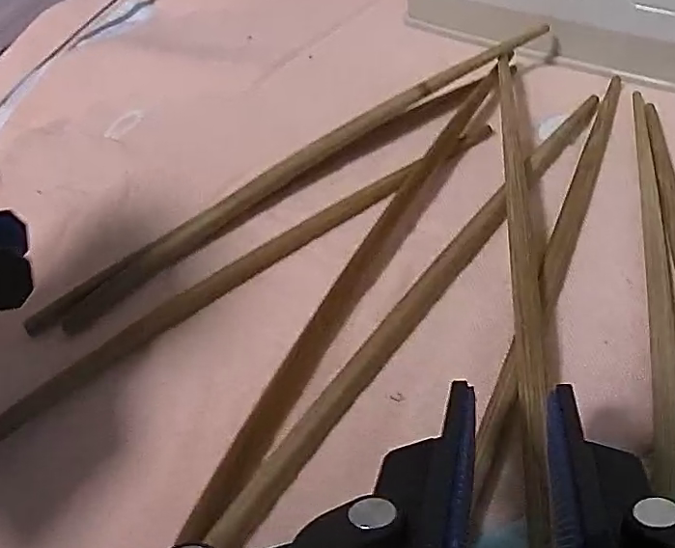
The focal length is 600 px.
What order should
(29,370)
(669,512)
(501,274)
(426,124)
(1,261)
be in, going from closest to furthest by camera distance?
(669,512) → (1,261) → (501,274) → (29,370) → (426,124)

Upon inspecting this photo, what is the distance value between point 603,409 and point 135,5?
459mm

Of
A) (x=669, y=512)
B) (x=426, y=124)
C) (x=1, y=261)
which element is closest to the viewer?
(x=669, y=512)

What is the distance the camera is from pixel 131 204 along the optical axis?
10.20 inches

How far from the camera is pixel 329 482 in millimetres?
151

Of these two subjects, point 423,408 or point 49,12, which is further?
point 49,12

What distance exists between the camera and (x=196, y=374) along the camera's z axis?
186mm

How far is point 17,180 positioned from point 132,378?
0.619ft

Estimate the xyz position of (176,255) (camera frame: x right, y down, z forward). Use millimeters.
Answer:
(-64, -7, 227)

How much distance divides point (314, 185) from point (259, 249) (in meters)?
0.037

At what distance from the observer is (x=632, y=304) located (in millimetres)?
159

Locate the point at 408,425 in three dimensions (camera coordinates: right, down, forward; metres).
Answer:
(0.018, 0.041, 0.155)

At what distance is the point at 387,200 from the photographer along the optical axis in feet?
0.711

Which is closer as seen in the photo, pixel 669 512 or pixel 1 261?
pixel 669 512

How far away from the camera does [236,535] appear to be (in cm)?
14.5

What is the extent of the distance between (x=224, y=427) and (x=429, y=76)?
0.184 m

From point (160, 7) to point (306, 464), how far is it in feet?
1.311

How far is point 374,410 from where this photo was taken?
0.161m

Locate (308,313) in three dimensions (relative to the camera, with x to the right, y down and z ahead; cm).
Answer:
(-0.9, 1.2, 19.1)

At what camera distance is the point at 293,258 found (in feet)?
0.685

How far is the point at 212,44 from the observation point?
1.152ft

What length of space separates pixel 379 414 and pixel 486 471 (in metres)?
0.034

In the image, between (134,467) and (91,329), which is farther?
(91,329)
